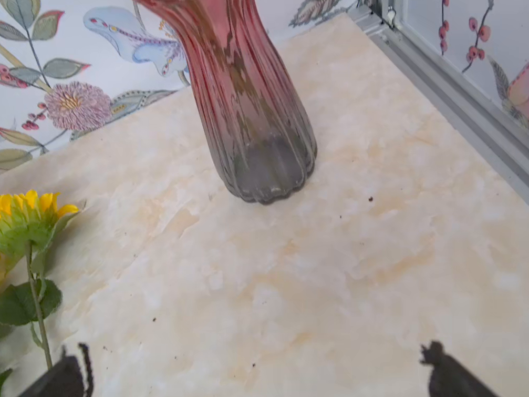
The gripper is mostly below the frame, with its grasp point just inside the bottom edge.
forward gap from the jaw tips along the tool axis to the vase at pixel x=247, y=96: 20 centimeters
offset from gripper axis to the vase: 1 centimeter to the left, then 2 centimeters up
